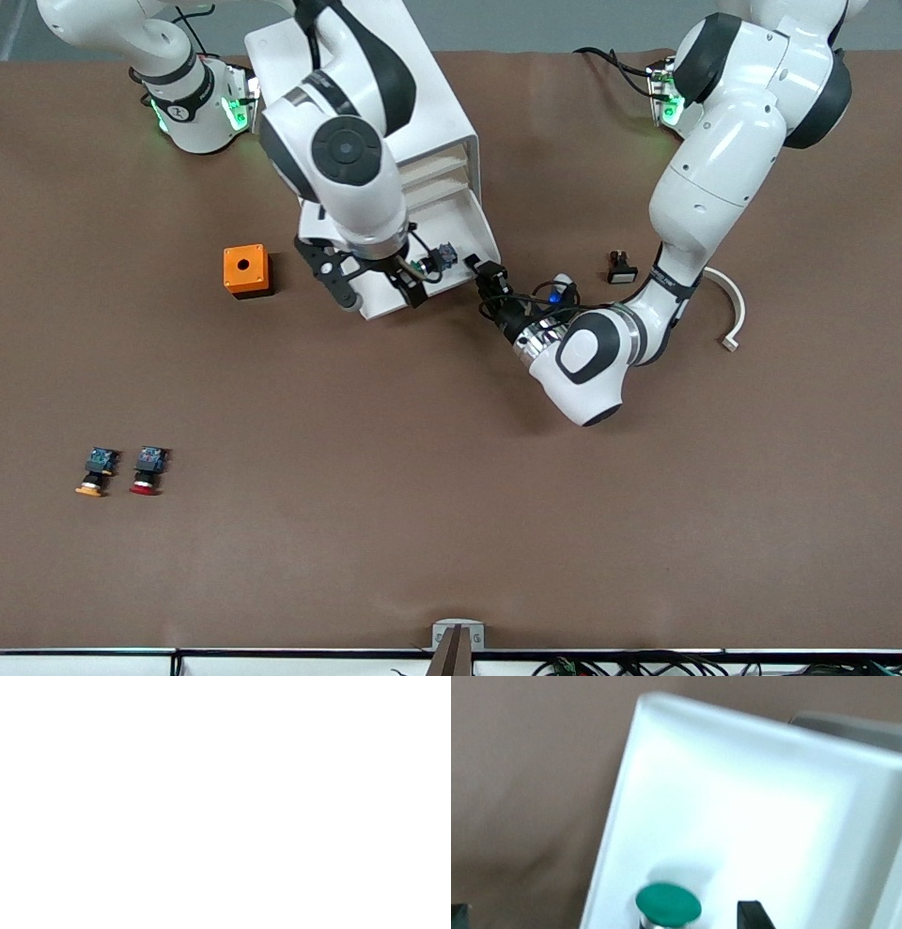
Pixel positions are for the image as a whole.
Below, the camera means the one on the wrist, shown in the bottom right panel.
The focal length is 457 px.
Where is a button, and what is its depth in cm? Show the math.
Location: (666, 908)
Edges: (637, 896), (700, 914)
Span in pixels = √((700 - 637)² + (914 - 896)²) = 66 px
Actual span ≈ 3.5 cm
Depth = focal length · actual span / span in pixels = 457 · 3.5 / 66 = 24.2 cm
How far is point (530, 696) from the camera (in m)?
0.339
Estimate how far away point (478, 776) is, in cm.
34.7
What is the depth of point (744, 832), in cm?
25.6
